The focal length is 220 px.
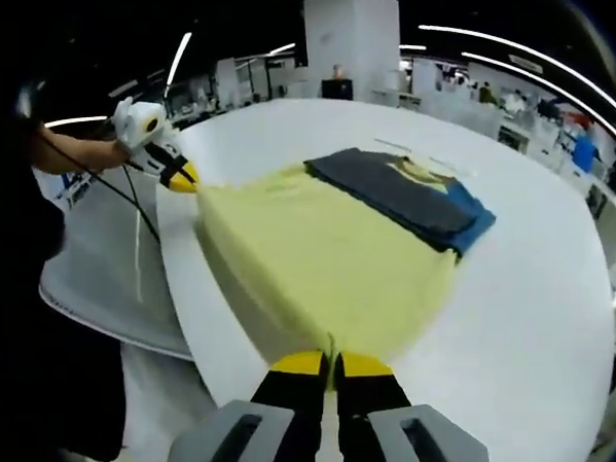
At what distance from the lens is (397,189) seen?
330 mm

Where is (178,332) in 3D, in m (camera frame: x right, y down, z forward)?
(-0.147, 0.108, 0.192)

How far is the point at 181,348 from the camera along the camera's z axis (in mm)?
178

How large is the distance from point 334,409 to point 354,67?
3.121 metres

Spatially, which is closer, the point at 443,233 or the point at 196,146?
the point at 443,233

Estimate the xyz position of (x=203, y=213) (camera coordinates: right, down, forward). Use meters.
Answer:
(-0.150, -0.027, 0.286)

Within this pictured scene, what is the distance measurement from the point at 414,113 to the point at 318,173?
899mm

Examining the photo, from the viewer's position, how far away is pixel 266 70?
163.48 inches

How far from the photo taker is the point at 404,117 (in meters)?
0.810

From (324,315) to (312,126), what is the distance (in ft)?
2.313

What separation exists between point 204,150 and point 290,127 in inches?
12.80

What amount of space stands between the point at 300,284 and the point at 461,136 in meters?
0.839

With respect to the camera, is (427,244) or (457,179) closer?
(427,244)

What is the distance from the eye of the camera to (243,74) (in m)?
4.149

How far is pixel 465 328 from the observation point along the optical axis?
15.1cm

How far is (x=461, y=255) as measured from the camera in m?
0.214

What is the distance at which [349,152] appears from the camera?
464 mm

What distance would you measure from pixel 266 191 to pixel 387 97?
2.889 meters

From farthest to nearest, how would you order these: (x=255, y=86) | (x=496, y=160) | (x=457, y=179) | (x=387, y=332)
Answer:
(x=255, y=86)
(x=496, y=160)
(x=457, y=179)
(x=387, y=332)

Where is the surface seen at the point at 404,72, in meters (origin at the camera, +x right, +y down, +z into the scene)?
(1.083, -1.942, 1.919)

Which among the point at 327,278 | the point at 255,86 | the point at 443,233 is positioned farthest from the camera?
the point at 255,86

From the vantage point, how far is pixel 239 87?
4334 mm
